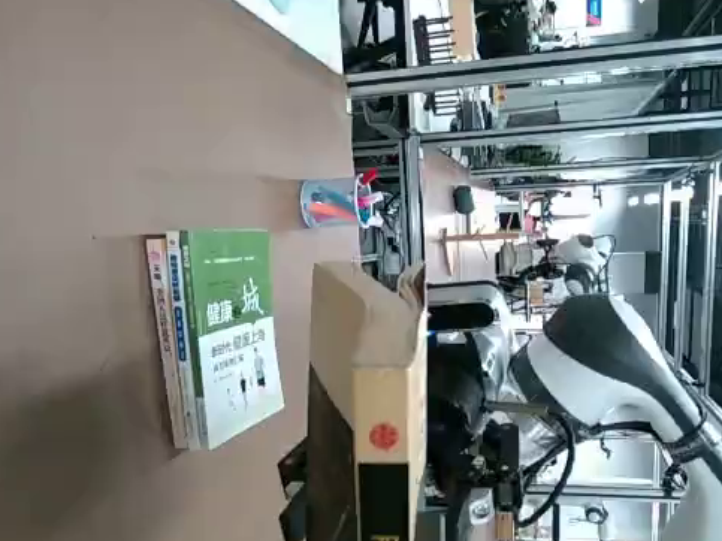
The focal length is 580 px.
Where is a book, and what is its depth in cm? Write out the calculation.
Pixel: (156, 248)
Opposite edges: (154, 238), (184, 447)
Size in the image = √((184 − 154)² + (447 − 238)²) = 211 px
Real size ≈ 22.6 cm
Depth = focal length × real size ÷ size in the image = 580 × 22.6 ÷ 211 = 62.1 cm
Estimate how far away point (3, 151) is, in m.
0.437
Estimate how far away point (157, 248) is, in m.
0.596
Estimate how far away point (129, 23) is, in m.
0.567
